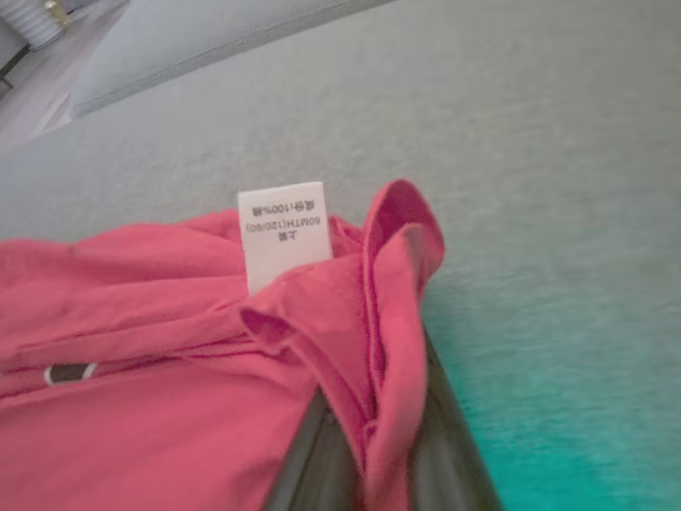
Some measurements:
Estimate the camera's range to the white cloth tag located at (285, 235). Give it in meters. 0.109 meters.
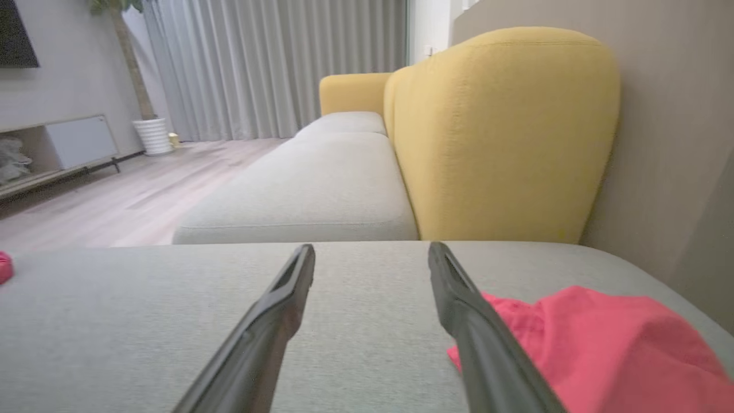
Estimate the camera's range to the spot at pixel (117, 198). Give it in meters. 1.837 meters.
